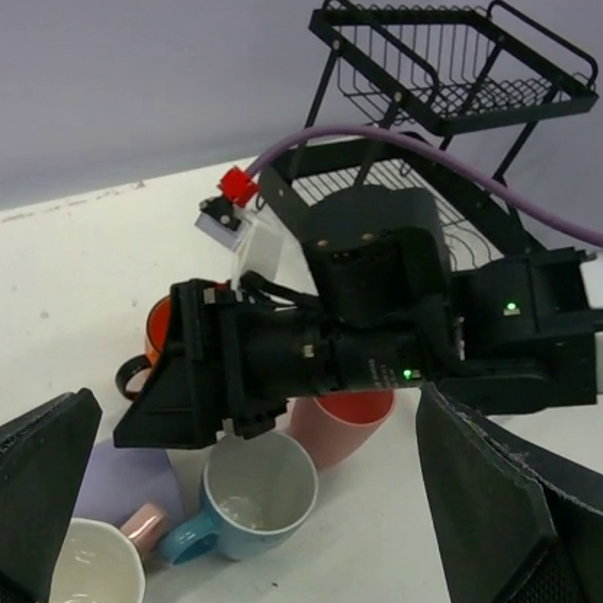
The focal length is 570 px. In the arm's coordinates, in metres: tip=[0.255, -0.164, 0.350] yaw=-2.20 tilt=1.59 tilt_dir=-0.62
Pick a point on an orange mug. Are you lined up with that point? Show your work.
Orange mug: at (127, 368)
Where the gripper would land if lowered vertically: below the image
Error right in the image ~ -0.060 m
Error up in the image ~ 0.211 m
Image right, in the arm's axes = (cos(yaw), sin(yaw)) = (cos(-2.20), sin(-2.20)) = (-0.589, -0.808)
Image up, in the arm's axes = (-sin(yaw), cos(yaw)) = (0.808, -0.589)
Move = error right * image right + error up * image up = -0.060 * (-0.589, -0.808) + 0.211 * (0.808, -0.589) = (0.206, -0.076) m
New position = tip + move = (0.255, -0.164) + (0.206, -0.076) = (0.461, -0.240) m
Distance to move = sqrt(0.206**2 + (-0.076)**2) = 0.220 m
Lined up (within 0.02 m)? 0.220 >= 0.02, so no
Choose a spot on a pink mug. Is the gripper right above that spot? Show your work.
Pink mug: at (333, 423)
Where the gripper would land if lowered vertically: below the image
Error right in the image ~ 0.106 m
Error up in the image ~ 0.172 m
Image right, in the arm's axes = (cos(yaw), sin(yaw)) = (cos(-2.20), sin(-2.20)) = (-0.589, -0.808)
Image up, in the arm's axes = (-sin(yaw), cos(yaw)) = (0.808, -0.589)
Move = error right * image right + error up * image up = 0.106 * (-0.589, -0.808) + 0.172 * (0.808, -0.589) = (0.077, -0.187) m
New position = tip + move = (0.255, -0.164) + (0.077, -0.187) = (0.332, -0.351) m
Distance to move = sqrt(0.077**2 + (-0.187)**2) = 0.202 m
Lined up (within 0.02 m)? 0.202 >= 0.02, so no
